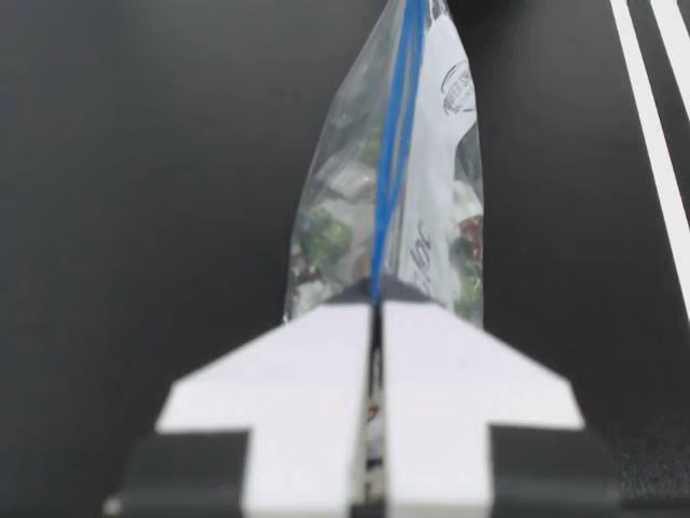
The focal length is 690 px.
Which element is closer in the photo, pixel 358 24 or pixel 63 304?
pixel 63 304

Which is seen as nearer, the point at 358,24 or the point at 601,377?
the point at 601,377

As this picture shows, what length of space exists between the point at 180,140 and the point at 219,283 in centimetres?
9.9

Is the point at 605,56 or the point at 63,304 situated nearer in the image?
the point at 63,304

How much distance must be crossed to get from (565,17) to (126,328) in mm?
345

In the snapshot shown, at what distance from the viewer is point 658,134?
1.291ft

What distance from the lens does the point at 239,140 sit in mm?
380

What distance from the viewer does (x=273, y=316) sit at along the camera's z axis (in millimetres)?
315

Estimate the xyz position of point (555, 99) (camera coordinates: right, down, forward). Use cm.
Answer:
(11.3, -9.3, 41.1)

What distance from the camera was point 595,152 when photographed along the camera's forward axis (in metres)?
0.385

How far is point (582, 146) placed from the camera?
1.272 ft

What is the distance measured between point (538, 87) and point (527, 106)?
0.020 m

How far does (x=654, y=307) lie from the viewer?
32.3cm

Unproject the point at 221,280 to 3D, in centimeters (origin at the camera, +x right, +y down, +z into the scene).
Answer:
(-6.8, 1.2, 32.6)

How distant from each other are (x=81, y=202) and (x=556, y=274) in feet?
0.791

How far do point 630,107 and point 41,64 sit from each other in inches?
13.88

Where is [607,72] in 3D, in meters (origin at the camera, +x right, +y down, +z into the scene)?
(0.150, -0.114, 0.427)

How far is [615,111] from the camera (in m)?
0.405

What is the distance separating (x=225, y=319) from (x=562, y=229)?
0.173 metres

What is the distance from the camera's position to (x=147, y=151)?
1.225 feet

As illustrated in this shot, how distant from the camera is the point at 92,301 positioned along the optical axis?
12.47 inches
